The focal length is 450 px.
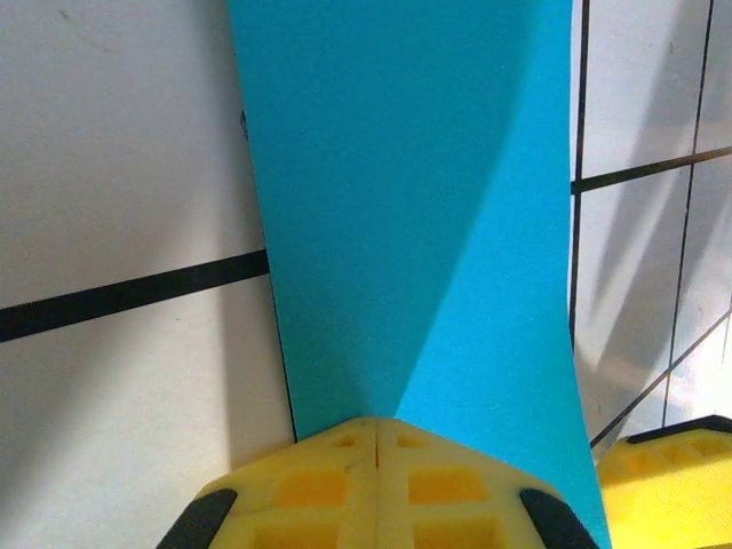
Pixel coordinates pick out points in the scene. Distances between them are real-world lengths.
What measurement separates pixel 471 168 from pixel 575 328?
3.05 inches

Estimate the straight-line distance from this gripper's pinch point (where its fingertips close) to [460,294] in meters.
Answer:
0.039

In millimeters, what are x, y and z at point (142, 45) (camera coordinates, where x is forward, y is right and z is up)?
(57, -28, 30)

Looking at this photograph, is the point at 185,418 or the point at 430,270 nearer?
the point at 185,418

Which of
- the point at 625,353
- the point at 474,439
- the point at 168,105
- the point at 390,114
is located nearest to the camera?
the point at 168,105

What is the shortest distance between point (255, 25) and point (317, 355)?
0.054 metres

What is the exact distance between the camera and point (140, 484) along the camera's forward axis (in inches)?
2.62

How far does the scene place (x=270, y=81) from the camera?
0.068 m

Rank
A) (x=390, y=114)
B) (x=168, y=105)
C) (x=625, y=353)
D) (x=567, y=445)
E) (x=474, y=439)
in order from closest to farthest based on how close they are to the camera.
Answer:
(x=168, y=105)
(x=390, y=114)
(x=474, y=439)
(x=567, y=445)
(x=625, y=353)

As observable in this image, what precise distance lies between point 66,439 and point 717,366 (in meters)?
0.345

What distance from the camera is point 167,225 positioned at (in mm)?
63

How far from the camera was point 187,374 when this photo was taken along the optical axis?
0.068 m

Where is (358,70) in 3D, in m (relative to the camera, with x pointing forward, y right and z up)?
(0.077, -0.001, 0.035)

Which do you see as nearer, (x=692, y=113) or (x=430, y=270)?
(x=430, y=270)

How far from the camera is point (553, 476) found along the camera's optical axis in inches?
5.85

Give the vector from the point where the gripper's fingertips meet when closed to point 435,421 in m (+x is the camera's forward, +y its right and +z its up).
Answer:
(0.013, 0.015, 0.000)

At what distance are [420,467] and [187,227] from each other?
5.1 cm

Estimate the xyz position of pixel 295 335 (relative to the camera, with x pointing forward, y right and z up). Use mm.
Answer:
(79, -12, -10)

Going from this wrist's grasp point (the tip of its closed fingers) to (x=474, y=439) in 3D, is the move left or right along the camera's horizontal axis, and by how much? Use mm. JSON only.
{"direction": "right", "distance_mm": 28}

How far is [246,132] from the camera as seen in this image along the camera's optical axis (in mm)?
68

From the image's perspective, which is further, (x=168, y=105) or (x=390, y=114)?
(x=390, y=114)

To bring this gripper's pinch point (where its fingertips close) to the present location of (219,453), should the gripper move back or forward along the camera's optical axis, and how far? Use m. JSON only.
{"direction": "back", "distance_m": 0.020}

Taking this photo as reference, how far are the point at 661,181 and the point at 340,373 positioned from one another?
15.8 centimetres

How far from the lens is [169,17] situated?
0.059 meters

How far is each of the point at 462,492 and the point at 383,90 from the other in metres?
0.070

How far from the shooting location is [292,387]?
80 millimetres

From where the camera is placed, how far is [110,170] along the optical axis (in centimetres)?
5.7
